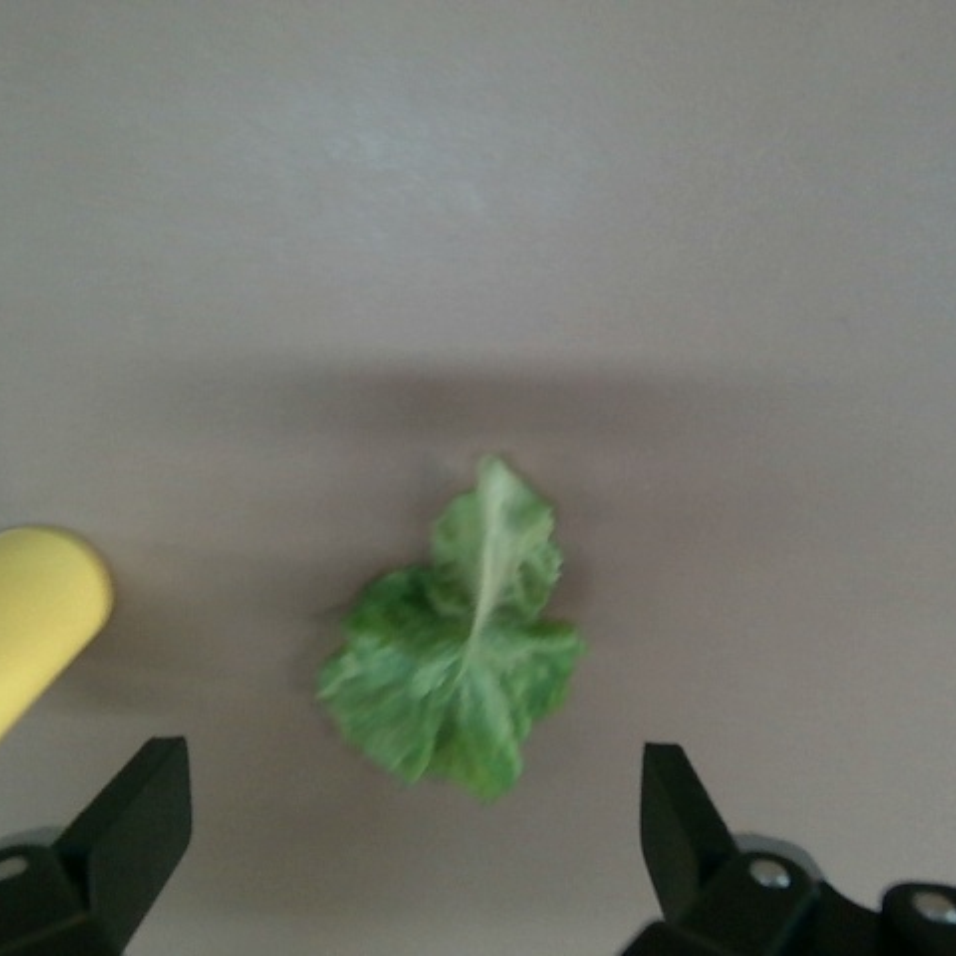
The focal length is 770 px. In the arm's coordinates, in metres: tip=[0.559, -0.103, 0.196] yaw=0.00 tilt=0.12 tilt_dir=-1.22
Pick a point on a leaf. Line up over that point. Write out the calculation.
Leaf: pixel (459, 668)
Going straight down, the gripper lands at: (427, 512)
Offset right in the picture: about 0.013 m
Offset up in the picture: about -0.072 m
Picture right, in the arm's axes = (cos(yaw), sin(yaw)) = (cos(0.00), sin(0.00)) = (1.000, 0.000)
Picture up, in the arm's axes = (-sin(yaw), cos(yaw)) = (0.000, 1.000)
Move = offset right * picture right + offset up * picture up = 0.013 * (1.000, 0.000) + (-0.072) * (0.000, 1.000) = (0.013, -0.072) m
Goal = tip + move = (0.559, -0.103) + (0.013, -0.072) = (0.572, -0.175) m
Distance to move = sqrt(0.013^2 + (-0.072)^2) = 0.073 m
Lined up already (within 0.02 m)? 0.073 >= 0.02, so no
